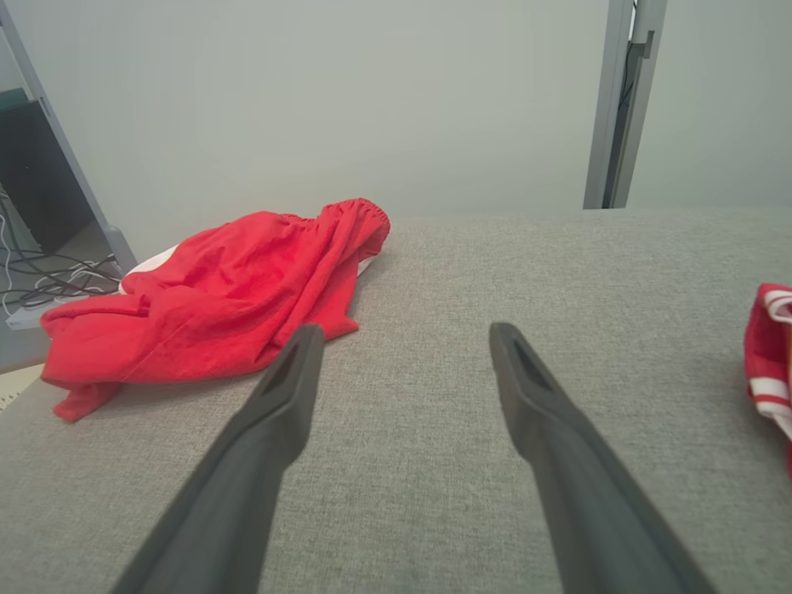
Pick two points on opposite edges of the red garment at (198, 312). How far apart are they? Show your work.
Actual size ≈ 22.4 cm
Edges: (44, 368), (381, 246)
Apparent size = sqrt((381 - 44)^2 + (368 - 246)^2) = 358 px
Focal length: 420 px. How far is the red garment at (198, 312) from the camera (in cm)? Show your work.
Depth = focal length * actual size / apparent size = 420 * 22.4 / 358 = 26.3 cm
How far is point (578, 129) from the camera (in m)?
0.624
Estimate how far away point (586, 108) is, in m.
0.607
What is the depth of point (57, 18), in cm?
64.3
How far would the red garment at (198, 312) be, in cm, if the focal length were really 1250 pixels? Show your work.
Depth = focal length * actual size / apparent size = 1250 * 22.4 / 358 = 78.2 cm
